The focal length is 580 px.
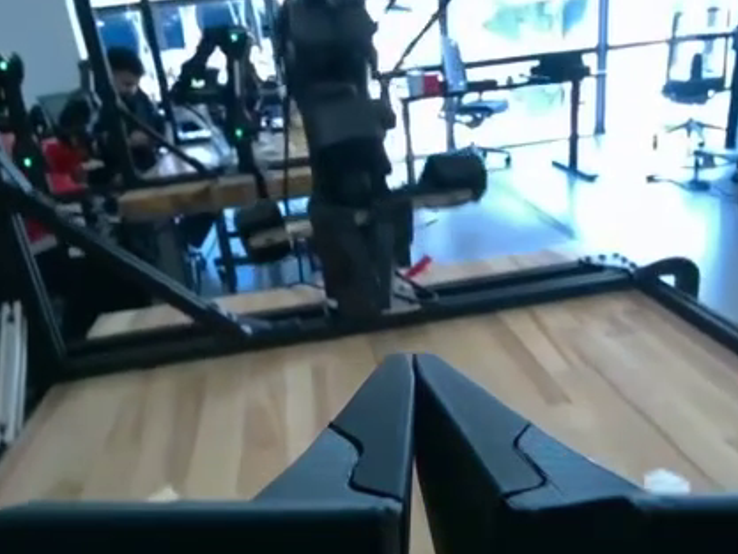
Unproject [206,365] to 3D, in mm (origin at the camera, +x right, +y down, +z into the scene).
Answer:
(-190, 103, 664)

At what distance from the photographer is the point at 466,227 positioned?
11.281 feet

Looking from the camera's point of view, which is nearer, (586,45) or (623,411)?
(623,411)

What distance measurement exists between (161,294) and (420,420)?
61.1cm

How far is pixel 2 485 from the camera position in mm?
499

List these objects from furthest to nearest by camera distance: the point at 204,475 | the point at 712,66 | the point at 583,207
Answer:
1. the point at 712,66
2. the point at 583,207
3. the point at 204,475

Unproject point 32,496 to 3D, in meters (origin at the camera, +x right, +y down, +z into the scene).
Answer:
(-0.287, 0.188, 0.481)

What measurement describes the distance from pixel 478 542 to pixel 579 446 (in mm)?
443

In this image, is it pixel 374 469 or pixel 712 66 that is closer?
pixel 374 469

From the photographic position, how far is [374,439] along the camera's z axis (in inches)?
2.76

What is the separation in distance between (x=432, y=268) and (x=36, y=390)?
52.7cm

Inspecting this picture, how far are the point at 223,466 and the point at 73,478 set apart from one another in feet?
0.442

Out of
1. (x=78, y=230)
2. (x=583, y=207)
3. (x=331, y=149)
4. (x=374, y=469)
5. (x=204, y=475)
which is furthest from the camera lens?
(x=583, y=207)

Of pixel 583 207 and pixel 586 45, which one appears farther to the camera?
pixel 586 45

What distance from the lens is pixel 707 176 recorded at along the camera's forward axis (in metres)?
3.804

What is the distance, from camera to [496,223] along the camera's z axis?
345.2 cm

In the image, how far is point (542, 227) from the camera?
3299mm

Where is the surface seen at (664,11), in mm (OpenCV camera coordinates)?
(2220, -1993, 4303)

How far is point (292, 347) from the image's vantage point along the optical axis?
67.9 cm

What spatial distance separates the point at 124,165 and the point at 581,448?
1.624 m

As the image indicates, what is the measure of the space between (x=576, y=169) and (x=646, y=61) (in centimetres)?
103.1

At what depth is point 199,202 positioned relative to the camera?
1.595 metres

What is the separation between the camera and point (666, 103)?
441.5 cm
